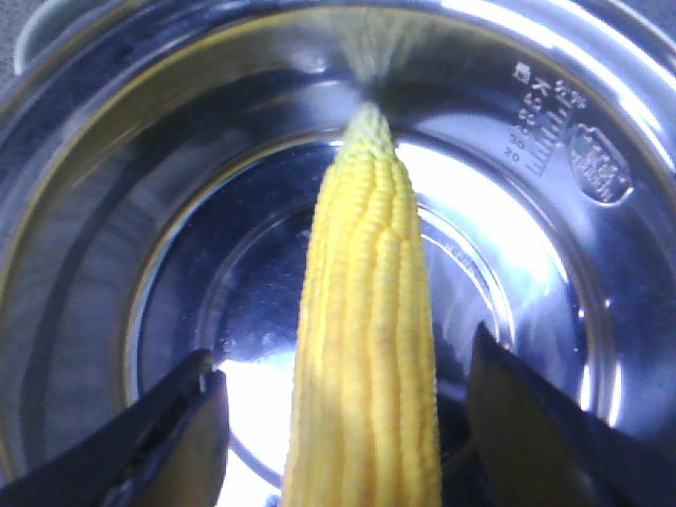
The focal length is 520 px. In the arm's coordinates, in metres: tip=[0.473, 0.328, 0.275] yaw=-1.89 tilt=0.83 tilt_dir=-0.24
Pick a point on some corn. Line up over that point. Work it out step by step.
Corn: pixel (364, 428)
Going straight down, the gripper lands at: (355, 402)
Gap right in the image ≈ 0.002 m
Gap up in the image ≈ -0.007 m
Image right, in the arm's axes = (cos(yaw), sin(yaw)) = (cos(-1.89), sin(-1.89)) = (-0.314, -0.949)
Image up, in the arm's axes = (-sin(yaw), cos(yaw)) = (0.949, -0.314)
Move = gap right * image right + gap up * image up = 0.002 * (-0.314, -0.949) + (-0.007) * (0.949, -0.314) = (-0.007, 0.000) m
Target = tip + move = (0.473, 0.328) + (-0.007, 0.000) = (0.466, 0.328) m
Length of the move = sqrt((-0.007)^2 + 0.000^2) = 0.007 m
Lined up before moving (within 0.02 m)? 0.007 < 0.02, so yes
